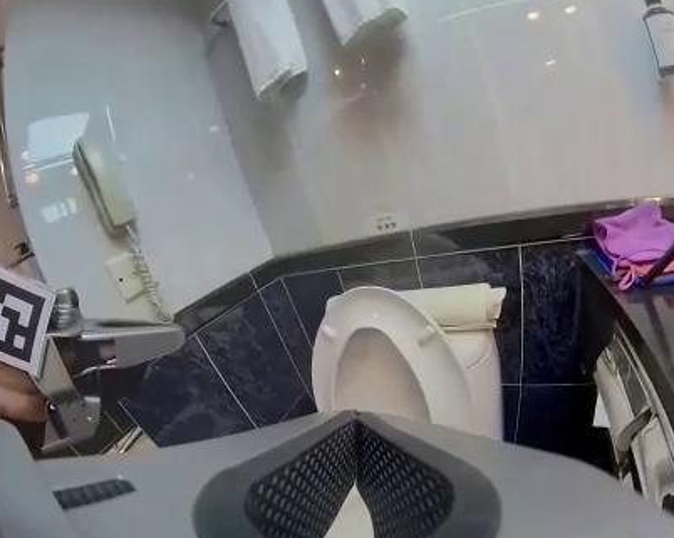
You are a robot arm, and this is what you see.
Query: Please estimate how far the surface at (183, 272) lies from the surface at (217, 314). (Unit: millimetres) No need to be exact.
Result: roughly 139 millimetres
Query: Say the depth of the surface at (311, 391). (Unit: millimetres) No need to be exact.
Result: roughly 884 millimetres
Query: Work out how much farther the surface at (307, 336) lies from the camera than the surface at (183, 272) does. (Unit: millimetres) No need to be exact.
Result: roughly 326 millimetres
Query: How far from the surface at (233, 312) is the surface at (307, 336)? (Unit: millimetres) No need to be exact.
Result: roughly 313 millimetres
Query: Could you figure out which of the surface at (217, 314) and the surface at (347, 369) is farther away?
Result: the surface at (217, 314)
